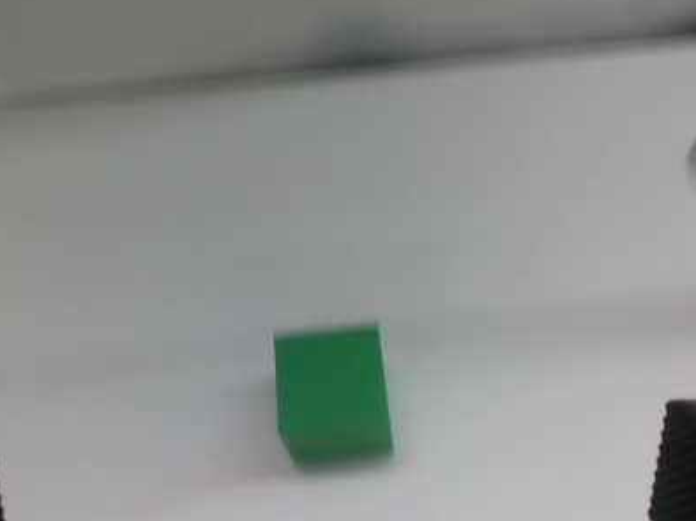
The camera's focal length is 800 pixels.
Straight-line distance, gripper fingertips to the green cube?
247 mm
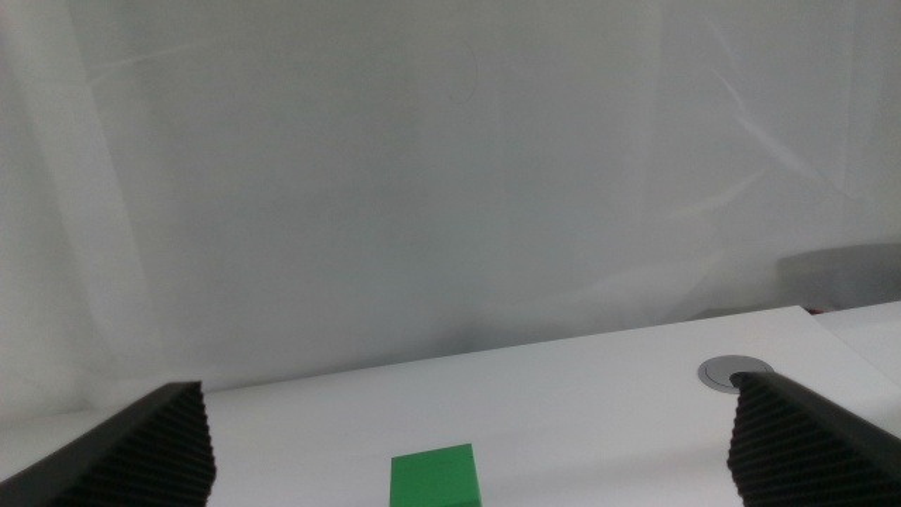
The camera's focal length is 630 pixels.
Straight-line distance, gripper fingertips to the green cube?
273 mm
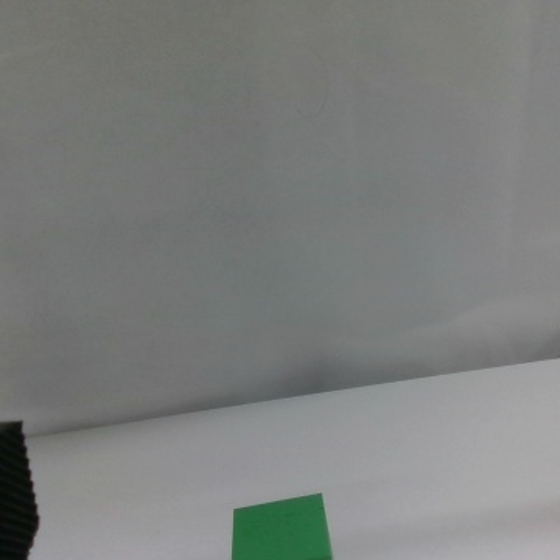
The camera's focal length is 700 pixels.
Straight-line distance, gripper fingertips to the green cube?
284 mm
